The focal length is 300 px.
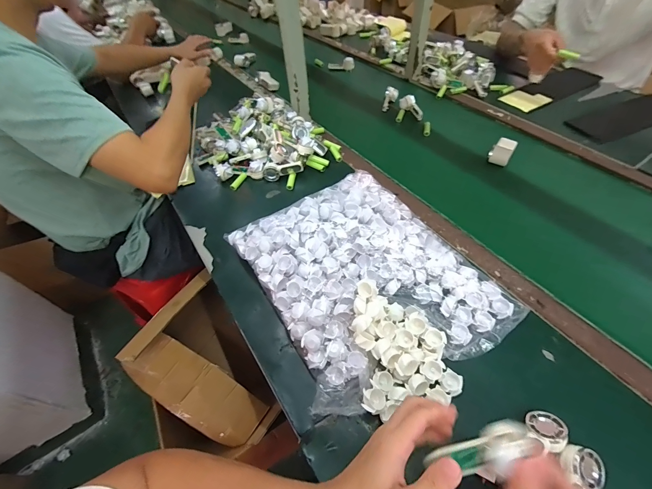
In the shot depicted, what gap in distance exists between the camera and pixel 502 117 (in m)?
0.83

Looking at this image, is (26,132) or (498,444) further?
(26,132)

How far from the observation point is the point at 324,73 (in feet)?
3.43

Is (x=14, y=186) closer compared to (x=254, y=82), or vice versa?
(x=14, y=186)

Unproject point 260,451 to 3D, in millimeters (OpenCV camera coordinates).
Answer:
(-155, 490, 702)

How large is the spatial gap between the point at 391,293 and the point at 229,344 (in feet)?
2.00

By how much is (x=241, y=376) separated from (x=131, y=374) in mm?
336

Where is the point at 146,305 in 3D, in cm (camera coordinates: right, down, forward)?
(-58.6, 20.0, 96.6)

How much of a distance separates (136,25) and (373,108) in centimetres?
112.0

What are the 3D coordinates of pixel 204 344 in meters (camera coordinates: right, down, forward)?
(-0.350, 0.289, 0.856)

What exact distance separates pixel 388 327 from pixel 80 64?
109.0 cm

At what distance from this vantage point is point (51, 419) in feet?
3.01

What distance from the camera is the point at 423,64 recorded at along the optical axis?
1.00 meters

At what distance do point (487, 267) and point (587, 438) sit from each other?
10.21 inches

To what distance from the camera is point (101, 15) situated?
4.888 ft

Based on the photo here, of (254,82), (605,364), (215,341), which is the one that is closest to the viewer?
(605,364)

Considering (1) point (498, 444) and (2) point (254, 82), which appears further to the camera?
(2) point (254, 82)

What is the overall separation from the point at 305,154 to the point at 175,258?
47.4 centimetres

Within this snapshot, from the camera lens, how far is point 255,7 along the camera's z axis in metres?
1.64

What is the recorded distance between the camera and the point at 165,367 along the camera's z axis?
653 millimetres

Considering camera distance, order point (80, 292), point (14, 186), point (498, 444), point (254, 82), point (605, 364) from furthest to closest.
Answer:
1. point (80, 292)
2. point (254, 82)
3. point (14, 186)
4. point (605, 364)
5. point (498, 444)

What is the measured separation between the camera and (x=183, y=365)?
26.15 inches

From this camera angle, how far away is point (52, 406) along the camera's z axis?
0.90 m
